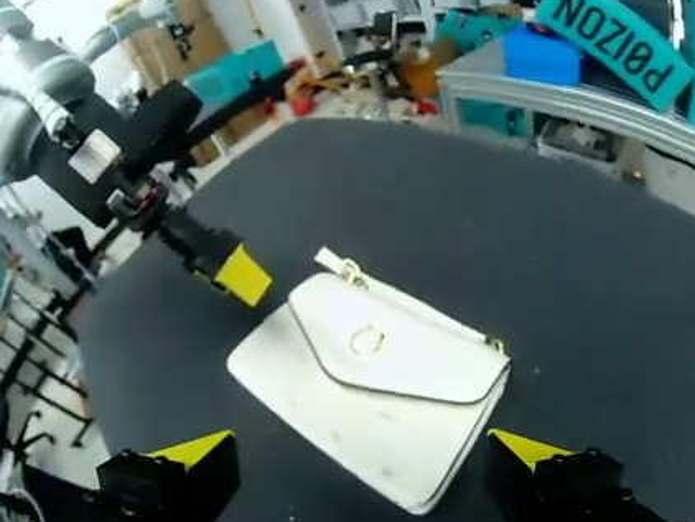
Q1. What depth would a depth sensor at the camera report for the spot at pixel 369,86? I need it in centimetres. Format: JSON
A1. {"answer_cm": 284.6}

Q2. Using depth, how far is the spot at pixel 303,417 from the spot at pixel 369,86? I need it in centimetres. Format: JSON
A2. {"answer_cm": 311.6}

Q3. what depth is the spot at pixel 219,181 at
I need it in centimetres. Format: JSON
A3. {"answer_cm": 69.8}

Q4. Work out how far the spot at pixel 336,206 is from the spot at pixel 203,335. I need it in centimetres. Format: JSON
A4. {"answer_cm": 24.9}

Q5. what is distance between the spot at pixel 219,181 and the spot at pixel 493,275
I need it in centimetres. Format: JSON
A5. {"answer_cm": 58.6}

